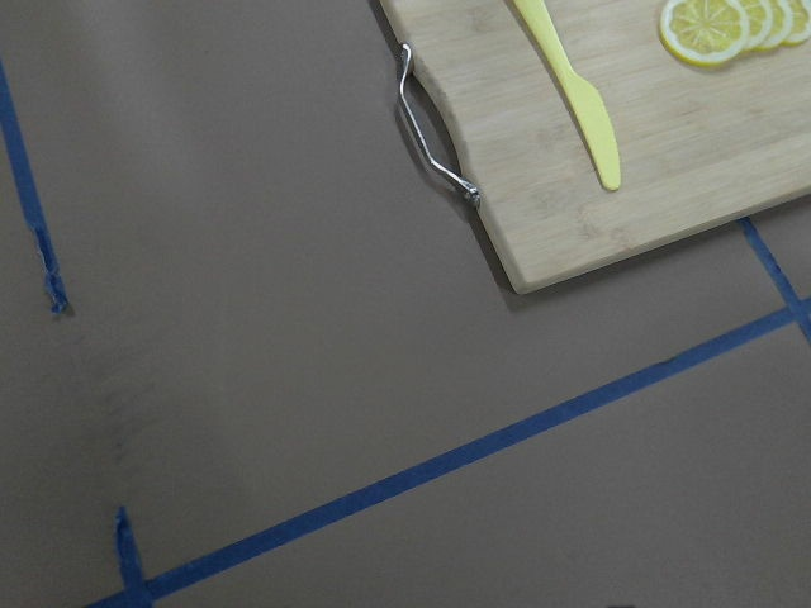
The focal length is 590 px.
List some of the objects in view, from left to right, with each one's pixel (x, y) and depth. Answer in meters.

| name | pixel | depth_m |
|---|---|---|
| yellow knife | [587, 104] | 0.368 |
| wooden cutting board | [701, 150] | 0.371 |
| lemon slice | [702, 33] | 0.394 |
| lemon slice | [783, 19] | 0.406 |

